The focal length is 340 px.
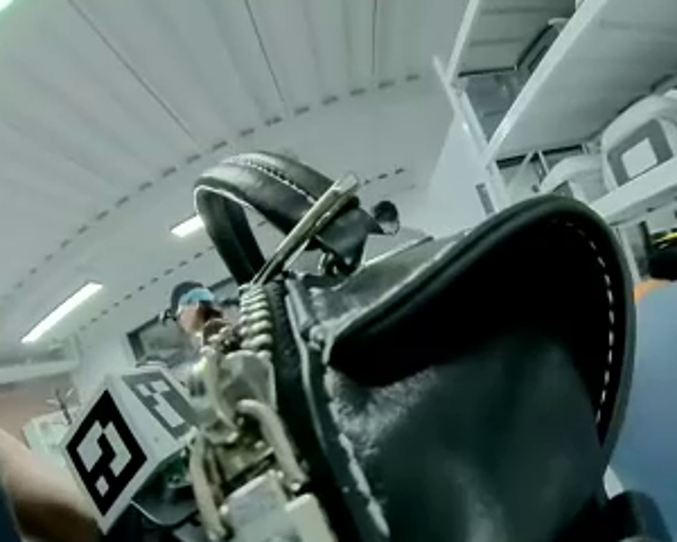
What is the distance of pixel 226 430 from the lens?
0.283 ft

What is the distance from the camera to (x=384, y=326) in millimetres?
93

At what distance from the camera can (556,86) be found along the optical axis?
0.926m

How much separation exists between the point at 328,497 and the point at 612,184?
4.032 ft

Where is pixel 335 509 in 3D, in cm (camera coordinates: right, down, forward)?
(-0.4, 5.3, 6.8)

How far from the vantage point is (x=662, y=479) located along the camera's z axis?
0.896 ft

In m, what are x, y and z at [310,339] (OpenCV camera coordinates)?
(-0.008, 0.019, 0.099)

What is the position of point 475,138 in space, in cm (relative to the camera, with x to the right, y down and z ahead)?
(56.6, -62.6, 150.8)

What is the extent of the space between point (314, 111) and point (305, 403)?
3453 millimetres

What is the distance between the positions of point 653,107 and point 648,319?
2.392 ft

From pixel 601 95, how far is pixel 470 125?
59.9 centimetres

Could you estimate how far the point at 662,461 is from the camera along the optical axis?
0.278 m

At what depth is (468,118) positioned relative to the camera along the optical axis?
1544 mm

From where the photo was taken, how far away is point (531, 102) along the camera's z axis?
0.999 meters

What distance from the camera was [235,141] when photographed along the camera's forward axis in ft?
10.554

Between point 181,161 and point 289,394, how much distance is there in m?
3.494

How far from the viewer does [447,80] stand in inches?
61.27

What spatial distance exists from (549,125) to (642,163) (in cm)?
50.6
